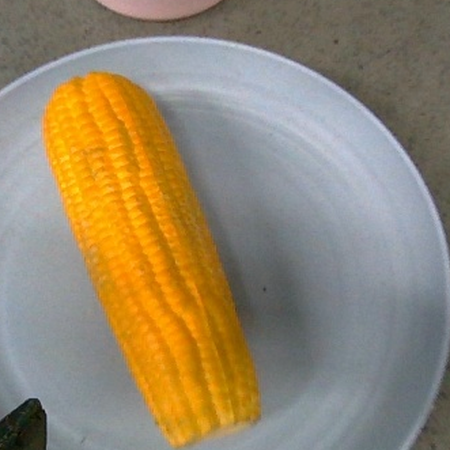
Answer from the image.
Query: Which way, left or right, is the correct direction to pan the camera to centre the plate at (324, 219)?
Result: right
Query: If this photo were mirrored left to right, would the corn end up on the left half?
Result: no
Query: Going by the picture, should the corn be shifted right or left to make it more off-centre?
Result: left
